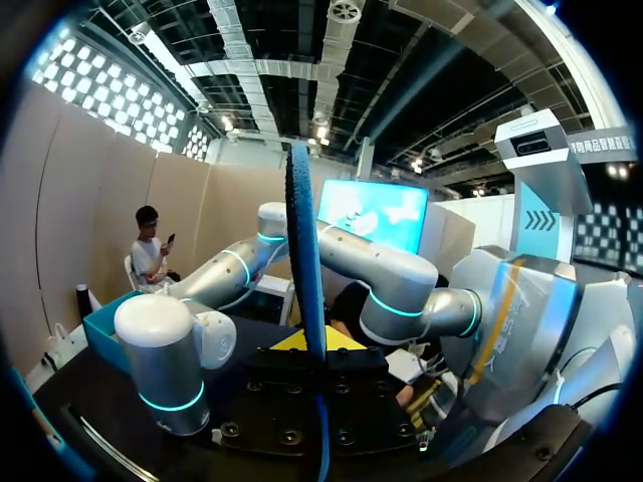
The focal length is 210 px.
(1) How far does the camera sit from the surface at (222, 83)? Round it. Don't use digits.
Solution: four hundred twenty centimetres
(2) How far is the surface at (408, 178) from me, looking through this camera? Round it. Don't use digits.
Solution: seven hundred fifty-five centimetres
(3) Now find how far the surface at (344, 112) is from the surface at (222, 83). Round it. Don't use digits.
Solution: three hundred seventy-seven centimetres
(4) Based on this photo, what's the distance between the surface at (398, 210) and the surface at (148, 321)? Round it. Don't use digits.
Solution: one hundred eighty centimetres
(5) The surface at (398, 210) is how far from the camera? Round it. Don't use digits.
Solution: one hundred seventy centimetres
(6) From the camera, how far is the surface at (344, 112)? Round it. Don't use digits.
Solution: five hundred fifty-nine centimetres
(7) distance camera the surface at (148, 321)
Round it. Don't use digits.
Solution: fourteen centimetres
